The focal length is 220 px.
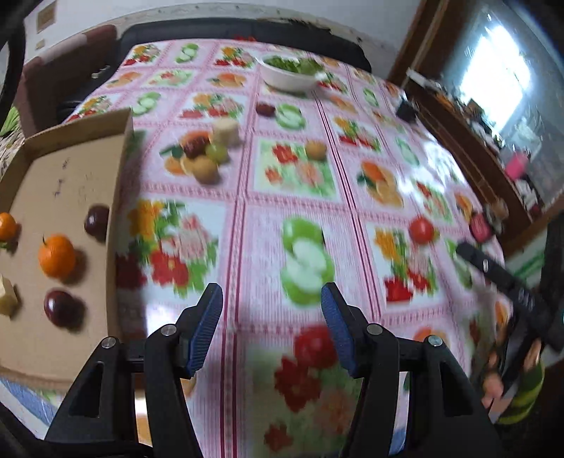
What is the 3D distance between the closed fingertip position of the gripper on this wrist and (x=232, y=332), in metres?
0.047

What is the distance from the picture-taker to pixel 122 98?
0.895ft

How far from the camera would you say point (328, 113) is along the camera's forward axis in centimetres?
35.2

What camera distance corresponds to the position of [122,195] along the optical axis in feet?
0.591

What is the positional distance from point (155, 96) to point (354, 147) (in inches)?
13.88

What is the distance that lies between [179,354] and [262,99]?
0.384 metres

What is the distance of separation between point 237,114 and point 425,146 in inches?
17.26

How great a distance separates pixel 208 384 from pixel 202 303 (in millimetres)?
71

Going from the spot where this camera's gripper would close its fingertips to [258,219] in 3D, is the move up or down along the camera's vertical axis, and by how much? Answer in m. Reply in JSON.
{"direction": "up", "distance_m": 0.045}

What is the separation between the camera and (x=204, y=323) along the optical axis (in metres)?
0.085

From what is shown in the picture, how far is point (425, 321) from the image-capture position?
0.168m

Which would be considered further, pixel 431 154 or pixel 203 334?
pixel 431 154

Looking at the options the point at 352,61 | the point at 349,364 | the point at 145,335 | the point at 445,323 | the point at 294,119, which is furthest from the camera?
the point at 352,61

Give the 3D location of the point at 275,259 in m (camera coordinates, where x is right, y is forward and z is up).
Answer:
(0.004, 0.181, -0.024)

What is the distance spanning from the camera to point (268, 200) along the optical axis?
0.214m

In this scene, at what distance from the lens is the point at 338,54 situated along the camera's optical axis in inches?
43.21

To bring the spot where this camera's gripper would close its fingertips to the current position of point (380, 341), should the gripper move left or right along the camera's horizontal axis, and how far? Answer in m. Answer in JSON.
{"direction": "right", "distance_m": 0.040}

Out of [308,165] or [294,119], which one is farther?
[294,119]

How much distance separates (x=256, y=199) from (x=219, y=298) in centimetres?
12.1

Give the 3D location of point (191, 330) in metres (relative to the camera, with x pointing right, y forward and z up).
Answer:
(-0.031, 0.076, -0.039)

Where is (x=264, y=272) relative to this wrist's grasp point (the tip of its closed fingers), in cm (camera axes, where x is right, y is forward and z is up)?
(-0.6, 4.2, 0.2)

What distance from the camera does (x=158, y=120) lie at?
0.255 metres

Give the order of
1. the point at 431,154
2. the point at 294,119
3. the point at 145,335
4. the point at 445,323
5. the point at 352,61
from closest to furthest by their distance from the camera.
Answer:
1. the point at 145,335
2. the point at 445,323
3. the point at 294,119
4. the point at 431,154
5. the point at 352,61

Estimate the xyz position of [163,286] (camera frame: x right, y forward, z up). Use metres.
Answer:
(-0.082, 0.147, -0.042)

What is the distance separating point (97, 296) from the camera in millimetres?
121

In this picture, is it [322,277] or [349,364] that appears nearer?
[349,364]
